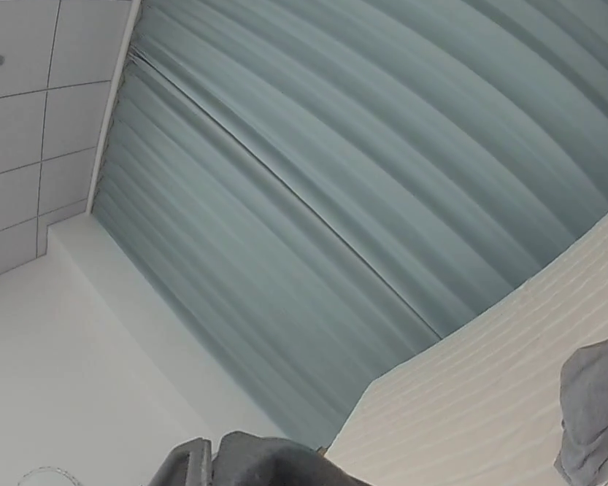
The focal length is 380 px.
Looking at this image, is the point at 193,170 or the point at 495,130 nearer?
the point at 495,130

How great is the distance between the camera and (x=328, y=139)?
1822 millimetres

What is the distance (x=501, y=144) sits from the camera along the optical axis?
57.92 inches

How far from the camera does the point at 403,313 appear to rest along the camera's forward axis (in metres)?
1.960

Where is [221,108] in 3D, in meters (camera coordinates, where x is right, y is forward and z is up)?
(-0.443, 2.039, 0.764)

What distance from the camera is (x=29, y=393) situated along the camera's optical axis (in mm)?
2246

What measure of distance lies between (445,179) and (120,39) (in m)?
2.128

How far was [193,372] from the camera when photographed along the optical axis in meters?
2.766

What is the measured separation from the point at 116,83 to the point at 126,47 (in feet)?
0.935

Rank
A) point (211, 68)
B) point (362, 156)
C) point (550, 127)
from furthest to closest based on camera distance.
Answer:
point (211, 68) → point (362, 156) → point (550, 127)

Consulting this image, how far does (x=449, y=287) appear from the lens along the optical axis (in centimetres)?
178.8

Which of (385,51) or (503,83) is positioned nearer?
(503,83)

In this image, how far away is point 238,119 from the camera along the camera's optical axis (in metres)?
2.016

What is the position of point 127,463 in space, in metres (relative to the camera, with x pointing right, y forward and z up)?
(-1.243, 2.354, -1.671)

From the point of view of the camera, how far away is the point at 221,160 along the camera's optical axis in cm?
217.7

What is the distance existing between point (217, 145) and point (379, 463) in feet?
5.932

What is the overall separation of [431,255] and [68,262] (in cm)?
278.6

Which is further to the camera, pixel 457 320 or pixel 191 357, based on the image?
pixel 191 357

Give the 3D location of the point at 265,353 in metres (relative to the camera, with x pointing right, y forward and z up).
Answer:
(-0.254, 2.604, -0.777)

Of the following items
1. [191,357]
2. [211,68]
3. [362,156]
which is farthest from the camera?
[191,357]

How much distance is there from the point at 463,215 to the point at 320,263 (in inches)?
31.16

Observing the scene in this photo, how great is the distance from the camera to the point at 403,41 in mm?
1493

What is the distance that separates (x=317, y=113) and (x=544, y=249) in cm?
117.0
